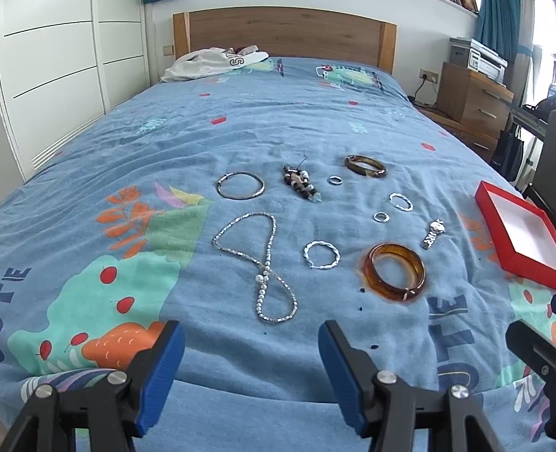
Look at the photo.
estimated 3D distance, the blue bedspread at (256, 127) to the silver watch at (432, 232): 42 centimeters
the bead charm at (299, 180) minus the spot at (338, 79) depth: -90 centimeters
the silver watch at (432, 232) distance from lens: 33 centimeters
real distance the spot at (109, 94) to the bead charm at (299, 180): 155 centimeters
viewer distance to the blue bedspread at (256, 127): 56 centimeters
